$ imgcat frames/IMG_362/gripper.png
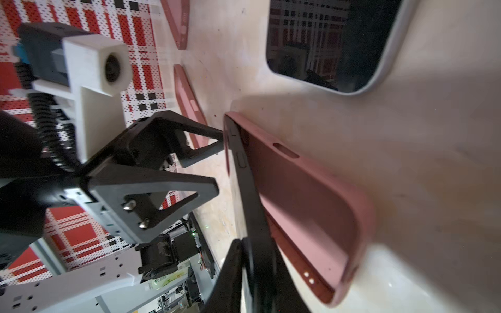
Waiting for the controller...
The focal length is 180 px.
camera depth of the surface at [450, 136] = 0.055 m
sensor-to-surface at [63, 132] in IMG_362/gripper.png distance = 0.139 m
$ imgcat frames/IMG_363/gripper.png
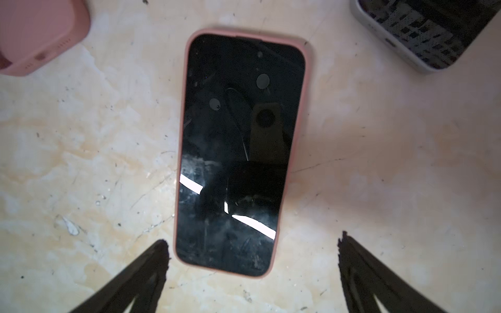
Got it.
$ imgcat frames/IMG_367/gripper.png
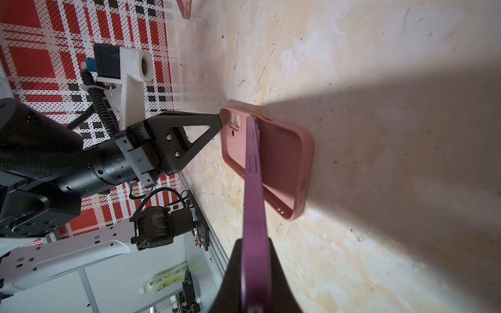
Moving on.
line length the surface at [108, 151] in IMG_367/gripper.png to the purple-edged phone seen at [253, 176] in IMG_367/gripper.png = 0.208 m
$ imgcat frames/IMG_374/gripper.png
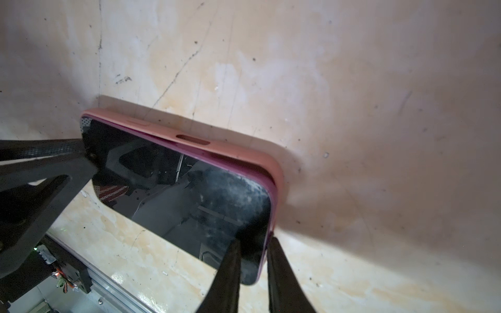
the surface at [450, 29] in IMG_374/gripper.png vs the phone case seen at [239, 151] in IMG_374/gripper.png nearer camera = The surface at [450, 29] in IMG_374/gripper.png
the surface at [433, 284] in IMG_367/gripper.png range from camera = 0.078 m
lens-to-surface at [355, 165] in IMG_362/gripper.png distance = 0.083 m
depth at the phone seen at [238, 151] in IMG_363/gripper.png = 0.116 m
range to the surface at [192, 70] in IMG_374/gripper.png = 0.090 m
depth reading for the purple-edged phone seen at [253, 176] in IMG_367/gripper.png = 0.089 m
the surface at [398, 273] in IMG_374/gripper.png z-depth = 0.086 m
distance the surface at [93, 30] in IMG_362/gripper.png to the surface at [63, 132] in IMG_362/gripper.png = 0.512 m
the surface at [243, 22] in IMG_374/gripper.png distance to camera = 0.073 m
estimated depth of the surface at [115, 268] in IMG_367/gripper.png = 0.750 m
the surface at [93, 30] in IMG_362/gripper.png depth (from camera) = 0.462 m
